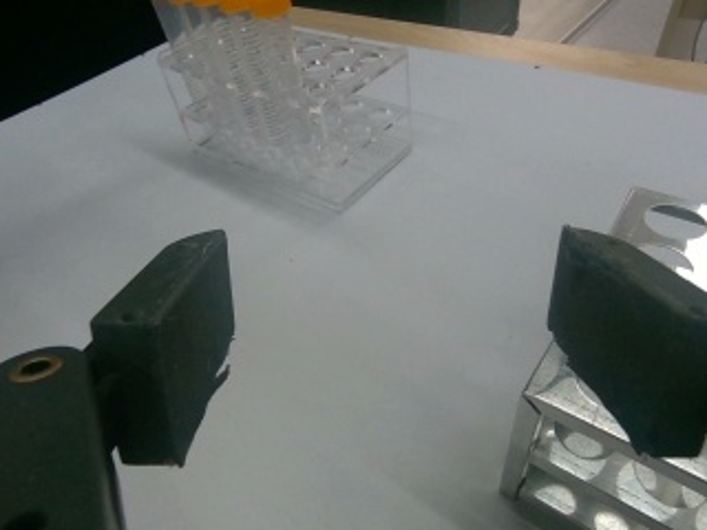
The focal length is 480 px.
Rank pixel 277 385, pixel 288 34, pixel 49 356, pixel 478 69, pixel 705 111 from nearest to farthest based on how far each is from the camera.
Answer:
pixel 49 356, pixel 277 385, pixel 288 34, pixel 705 111, pixel 478 69

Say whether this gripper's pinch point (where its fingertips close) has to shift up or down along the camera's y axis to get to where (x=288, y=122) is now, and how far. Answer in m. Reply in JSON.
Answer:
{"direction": "up", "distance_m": 0.092}

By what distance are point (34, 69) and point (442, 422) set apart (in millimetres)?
665

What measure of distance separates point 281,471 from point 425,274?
0.121 metres

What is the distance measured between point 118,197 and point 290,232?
14.2cm

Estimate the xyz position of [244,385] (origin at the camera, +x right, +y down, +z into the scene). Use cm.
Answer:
(-5.0, 5.6, 22.2)

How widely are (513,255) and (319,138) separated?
0.126 m

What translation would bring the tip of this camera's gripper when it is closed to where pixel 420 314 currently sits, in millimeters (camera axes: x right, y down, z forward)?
(24, 18, 127)

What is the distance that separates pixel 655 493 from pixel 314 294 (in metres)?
0.169

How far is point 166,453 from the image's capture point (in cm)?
7.3

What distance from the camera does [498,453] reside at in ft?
0.613

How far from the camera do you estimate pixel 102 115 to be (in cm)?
44.0

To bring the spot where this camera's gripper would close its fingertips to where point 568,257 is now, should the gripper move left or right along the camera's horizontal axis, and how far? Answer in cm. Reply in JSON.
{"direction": "right", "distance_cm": 3.3}

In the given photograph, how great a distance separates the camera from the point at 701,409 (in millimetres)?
72

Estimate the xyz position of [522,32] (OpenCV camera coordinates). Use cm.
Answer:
(75.3, -103.8, 212.0)

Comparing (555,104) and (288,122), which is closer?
(288,122)

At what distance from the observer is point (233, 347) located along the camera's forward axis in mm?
238

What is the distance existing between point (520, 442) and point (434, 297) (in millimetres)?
109

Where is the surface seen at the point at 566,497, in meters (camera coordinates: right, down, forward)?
(0.074, 0.081, 0.164)

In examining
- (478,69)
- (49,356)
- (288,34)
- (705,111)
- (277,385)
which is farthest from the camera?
(478,69)

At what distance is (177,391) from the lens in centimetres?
7.4

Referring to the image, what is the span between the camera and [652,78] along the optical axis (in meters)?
0.409

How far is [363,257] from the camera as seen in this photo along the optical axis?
27.2cm

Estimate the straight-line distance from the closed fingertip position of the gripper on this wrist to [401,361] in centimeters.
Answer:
11.6

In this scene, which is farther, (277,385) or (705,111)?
(705,111)

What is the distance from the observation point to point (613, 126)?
33.2cm

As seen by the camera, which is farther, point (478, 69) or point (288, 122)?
point (478, 69)
